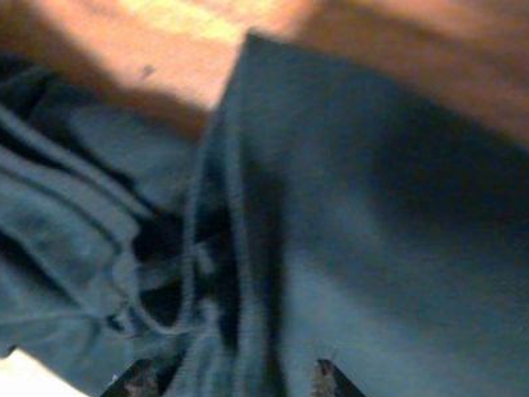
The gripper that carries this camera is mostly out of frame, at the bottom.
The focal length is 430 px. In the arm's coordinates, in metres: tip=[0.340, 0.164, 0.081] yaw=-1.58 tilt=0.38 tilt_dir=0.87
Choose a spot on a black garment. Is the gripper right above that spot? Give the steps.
Black garment: pixel (378, 244)
Where the gripper would land: (290, 296)
Gap right in the picture ≈ 0.030 m
Gap up in the picture ≈ 0.022 m
Picture right, in the arm's axes = (cos(yaw), sin(yaw)) = (cos(-1.58), sin(-1.58)) = (-0.009, -1.000)
Picture up, in the arm's axes = (-sin(yaw), cos(yaw)) = (1.000, -0.009)
Move = gap right × picture right + gap up × picture up = 0.030 × (-0.009, -1.000) + 0.022 × (1.000, -0.009) = (0.022, -0.030) m
Target = tip + move = (0.340, 0.164) + (0.022, -0.030) = (0.362, 0.134) m
Length of the move = √(0.022² + (-0.030)²) = 0.037 m
Lined up (within 0.02 m)? 0.037 ≥ 0.02, so no
